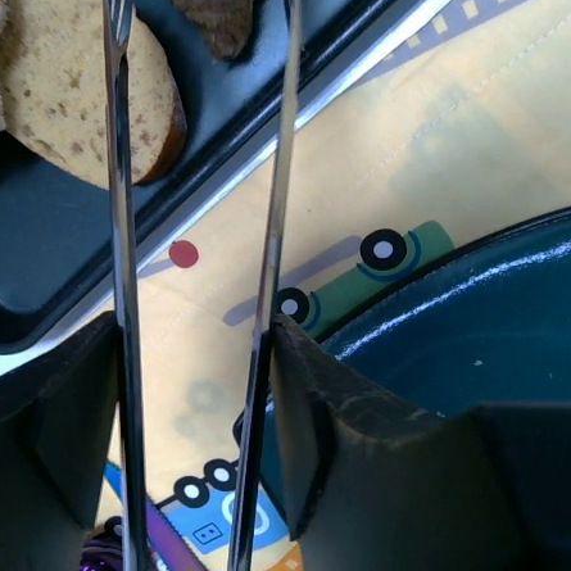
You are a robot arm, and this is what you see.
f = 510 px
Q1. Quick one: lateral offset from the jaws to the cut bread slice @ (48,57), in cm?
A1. Estimate: 6.5 centimetres left.

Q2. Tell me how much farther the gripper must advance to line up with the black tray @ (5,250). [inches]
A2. 3.7 inches or so.

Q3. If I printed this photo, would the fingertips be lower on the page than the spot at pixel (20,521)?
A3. No.

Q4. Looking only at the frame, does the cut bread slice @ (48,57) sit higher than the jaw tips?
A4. Yes.

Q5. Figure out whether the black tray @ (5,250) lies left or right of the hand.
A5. Left, no doubt.

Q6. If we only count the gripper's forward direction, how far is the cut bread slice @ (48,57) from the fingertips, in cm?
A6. About 12.0 centimetres, forward only.

